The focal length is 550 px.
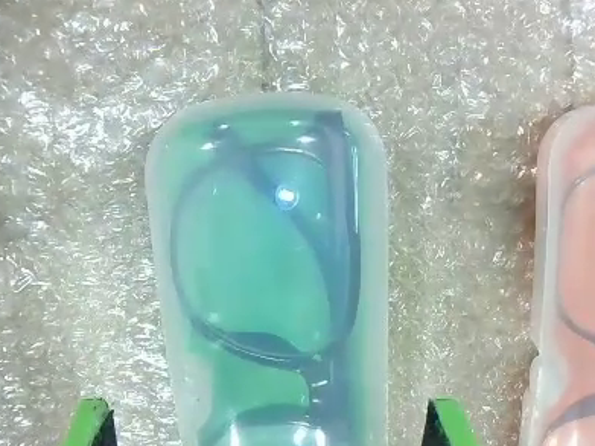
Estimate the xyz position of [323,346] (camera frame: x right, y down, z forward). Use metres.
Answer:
(0.007, 0.033, 0.145)

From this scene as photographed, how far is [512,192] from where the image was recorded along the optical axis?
0.156m

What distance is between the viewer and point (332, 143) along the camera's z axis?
0.137 m

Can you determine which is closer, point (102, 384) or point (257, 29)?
point (257, 29)

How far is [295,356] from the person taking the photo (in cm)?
14.5

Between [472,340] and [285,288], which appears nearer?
[285,288]

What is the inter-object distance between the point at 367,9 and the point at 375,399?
116 mm

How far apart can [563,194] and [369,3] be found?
76mm

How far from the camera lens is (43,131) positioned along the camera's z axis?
0.508 feet

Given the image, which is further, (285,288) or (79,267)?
(79,267)

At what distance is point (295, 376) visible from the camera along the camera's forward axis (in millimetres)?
146

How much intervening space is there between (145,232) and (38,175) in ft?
0.128

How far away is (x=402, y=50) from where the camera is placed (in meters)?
0.149

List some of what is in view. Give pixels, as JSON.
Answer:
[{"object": "mint green glasses case", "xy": [265, 355]}]

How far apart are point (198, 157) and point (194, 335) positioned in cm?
4.8

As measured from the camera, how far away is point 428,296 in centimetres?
16.2

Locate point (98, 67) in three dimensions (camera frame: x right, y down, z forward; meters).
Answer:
(-0.058, -0.046, 0.151)

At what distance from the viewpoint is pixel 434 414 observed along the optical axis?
0.124m
